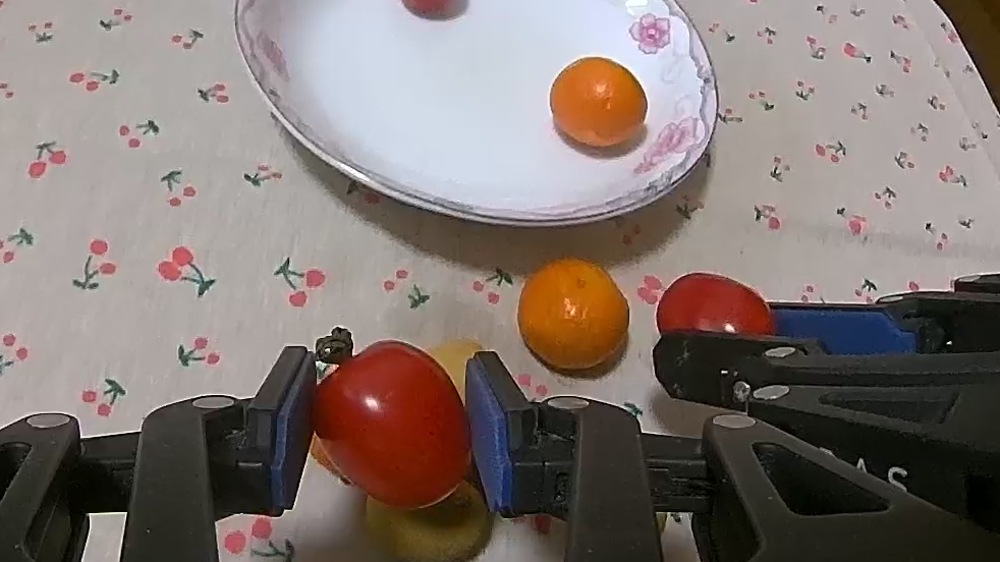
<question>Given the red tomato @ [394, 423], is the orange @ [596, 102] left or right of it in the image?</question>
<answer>right</answer>
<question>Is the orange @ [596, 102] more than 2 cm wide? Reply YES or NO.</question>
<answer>YES</answer>
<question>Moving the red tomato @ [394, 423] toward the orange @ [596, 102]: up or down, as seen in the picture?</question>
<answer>up</answer>
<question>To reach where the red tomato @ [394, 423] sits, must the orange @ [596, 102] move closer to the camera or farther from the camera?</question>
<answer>closer</answer>
